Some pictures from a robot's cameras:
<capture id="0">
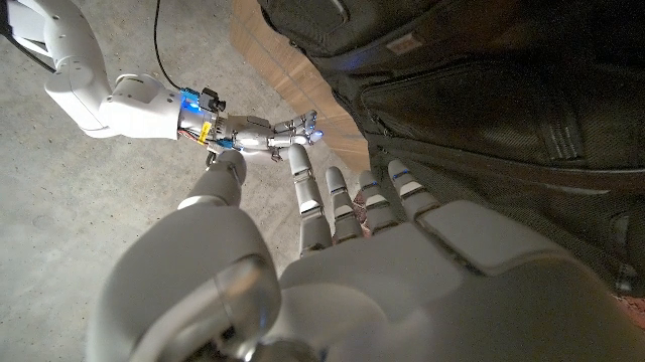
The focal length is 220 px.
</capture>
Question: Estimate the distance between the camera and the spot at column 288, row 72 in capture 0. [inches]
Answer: Maybe 27.5 in.

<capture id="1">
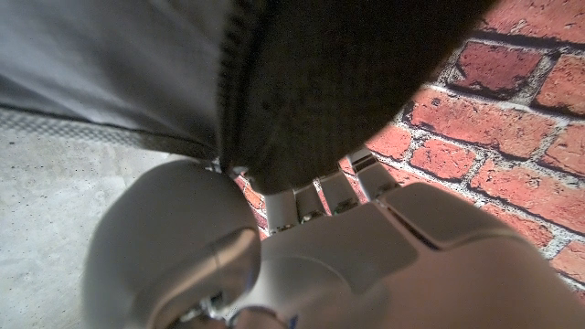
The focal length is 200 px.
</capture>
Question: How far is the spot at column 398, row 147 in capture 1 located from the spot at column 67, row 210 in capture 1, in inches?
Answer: Around 43.5 in.

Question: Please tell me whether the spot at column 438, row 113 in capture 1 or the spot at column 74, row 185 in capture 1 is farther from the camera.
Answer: It's the spot at column 74, row 185 in capture 1.

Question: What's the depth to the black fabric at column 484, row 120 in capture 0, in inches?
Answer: The camera is 7.8 in from the black fabric at column 484, row 120 in capture 0.

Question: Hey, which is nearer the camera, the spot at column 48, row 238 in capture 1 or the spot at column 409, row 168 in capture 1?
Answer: Looks like the spot at column 409, row 168 in capture 1.

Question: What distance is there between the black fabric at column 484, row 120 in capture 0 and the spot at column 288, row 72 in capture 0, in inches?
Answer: 24.3 in or so.

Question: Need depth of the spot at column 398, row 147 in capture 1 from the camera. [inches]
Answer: Depth: 15.9 in.

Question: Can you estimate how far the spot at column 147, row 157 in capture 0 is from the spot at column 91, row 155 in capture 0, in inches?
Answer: About 5.9 in.

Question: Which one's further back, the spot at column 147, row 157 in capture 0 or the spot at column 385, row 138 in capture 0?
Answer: The farther one is the spot at column 147, row 157 in capture 0.

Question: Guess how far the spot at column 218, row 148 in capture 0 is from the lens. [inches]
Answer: It's 15.4 in away.

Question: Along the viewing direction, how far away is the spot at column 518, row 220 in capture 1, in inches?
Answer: Estimated at 13.4 in.

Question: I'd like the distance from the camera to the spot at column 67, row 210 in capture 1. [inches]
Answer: 29.6 in, roughly.

